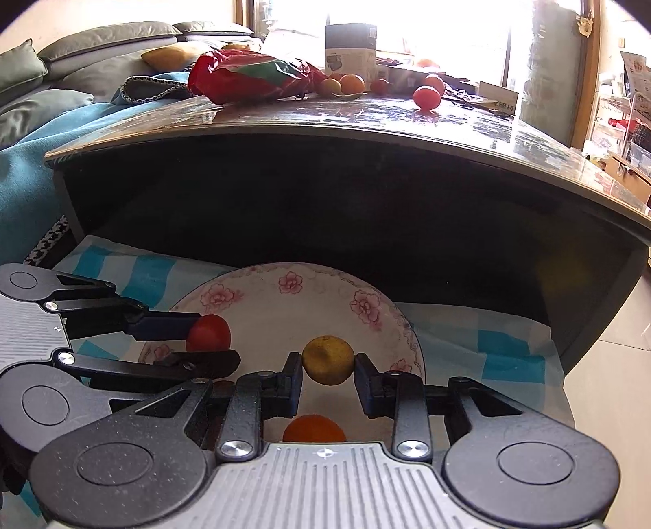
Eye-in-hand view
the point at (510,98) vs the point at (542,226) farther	the point at (510,98)
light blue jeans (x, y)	no light blue jeans in this image
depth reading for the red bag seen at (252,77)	0.21 metres
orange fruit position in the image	(314,428)
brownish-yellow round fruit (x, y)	(328,360)
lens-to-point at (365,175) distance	0.17 metres
